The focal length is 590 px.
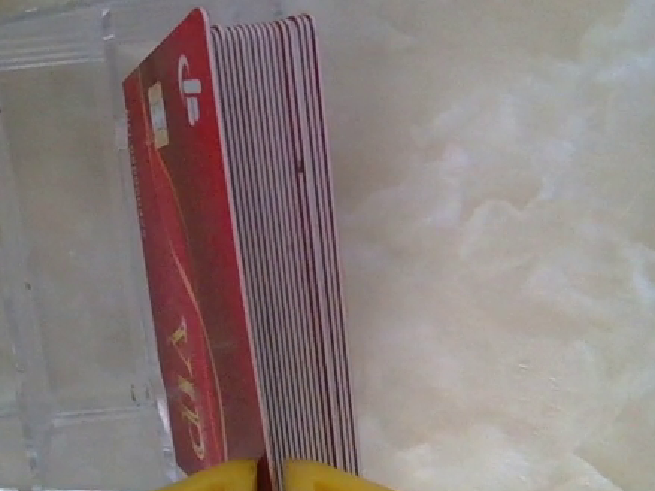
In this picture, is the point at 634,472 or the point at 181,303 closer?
the point at 181,303

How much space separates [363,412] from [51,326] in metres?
0.10

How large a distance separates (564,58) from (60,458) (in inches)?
7.56

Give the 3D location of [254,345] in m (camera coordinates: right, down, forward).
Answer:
(-0.011, 0.015, 0.089)

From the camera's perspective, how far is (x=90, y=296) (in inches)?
6.71

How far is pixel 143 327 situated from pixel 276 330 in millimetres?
94

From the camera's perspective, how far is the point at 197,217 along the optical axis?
0.314ft

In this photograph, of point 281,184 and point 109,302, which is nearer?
point 281,184

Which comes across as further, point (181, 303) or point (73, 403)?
point (73, 403)

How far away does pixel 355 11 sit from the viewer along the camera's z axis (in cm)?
16.7

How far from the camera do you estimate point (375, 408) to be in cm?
18.0

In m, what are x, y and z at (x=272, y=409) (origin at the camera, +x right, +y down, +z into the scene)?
(-0.009, 0.026, 0.093)

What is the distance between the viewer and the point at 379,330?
0.18 metres

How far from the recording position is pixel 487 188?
17.4cm

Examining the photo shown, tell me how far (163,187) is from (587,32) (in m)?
0.13

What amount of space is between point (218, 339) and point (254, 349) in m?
0.01

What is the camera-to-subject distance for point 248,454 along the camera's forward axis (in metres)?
0.09

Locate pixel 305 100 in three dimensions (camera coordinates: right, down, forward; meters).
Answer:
(-0.004, -0.022, 0.088)

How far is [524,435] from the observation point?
0.18 meters

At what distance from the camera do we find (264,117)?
8.8cm

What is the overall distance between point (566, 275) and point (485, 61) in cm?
6.6
